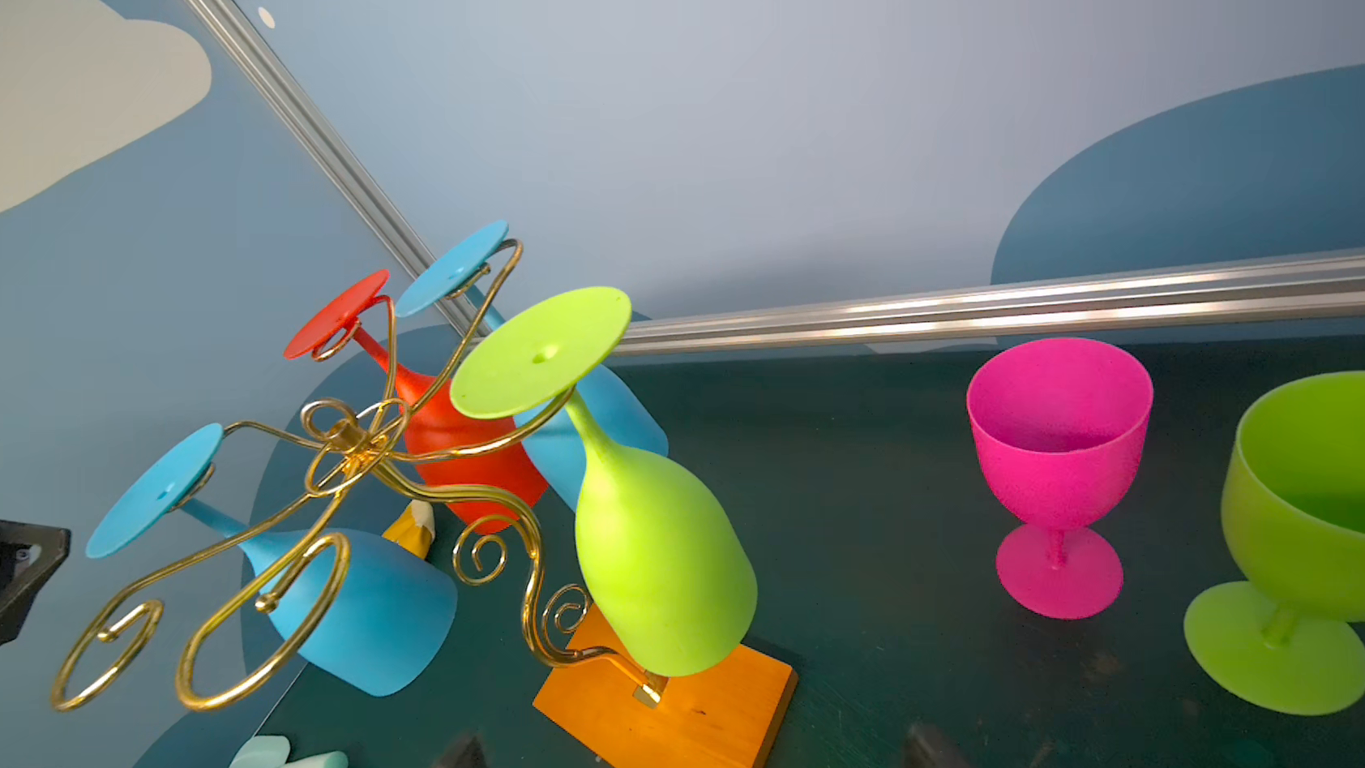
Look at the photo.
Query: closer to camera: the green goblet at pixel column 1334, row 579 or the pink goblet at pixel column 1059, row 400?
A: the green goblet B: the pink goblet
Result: A
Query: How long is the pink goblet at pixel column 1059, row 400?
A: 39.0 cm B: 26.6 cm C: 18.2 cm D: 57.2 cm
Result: C
